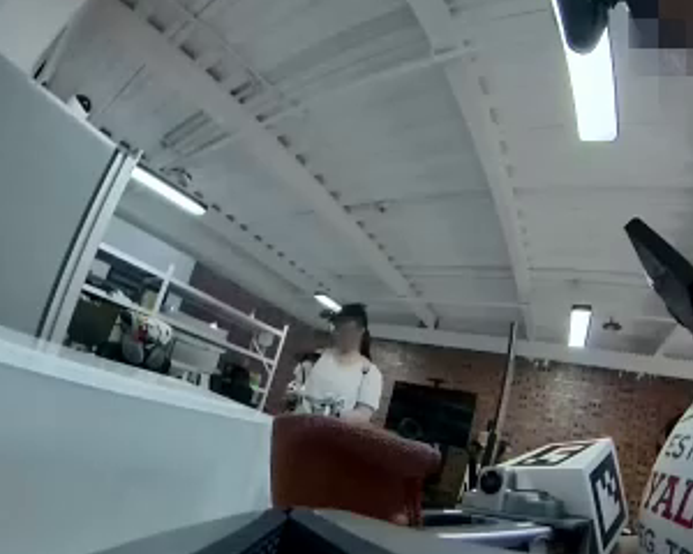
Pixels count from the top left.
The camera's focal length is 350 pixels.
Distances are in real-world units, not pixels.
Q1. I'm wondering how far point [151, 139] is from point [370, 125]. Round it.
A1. ~2.1 m

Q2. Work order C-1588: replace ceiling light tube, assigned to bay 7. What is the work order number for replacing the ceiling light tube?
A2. The work order number is C-1588.

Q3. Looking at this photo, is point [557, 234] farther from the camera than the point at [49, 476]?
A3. Yes

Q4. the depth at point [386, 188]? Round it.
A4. Depth: 3.1 m.

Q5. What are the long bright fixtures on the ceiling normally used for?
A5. They are used to light up the room.

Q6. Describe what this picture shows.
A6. A tilted, low view of a workshop-like room with a white beamed ceiling, brick walls and shelving, where a person in a white top stands behind a reddish-brown piece of furniture.

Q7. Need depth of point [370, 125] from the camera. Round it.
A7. Estimated at 2.5 m.

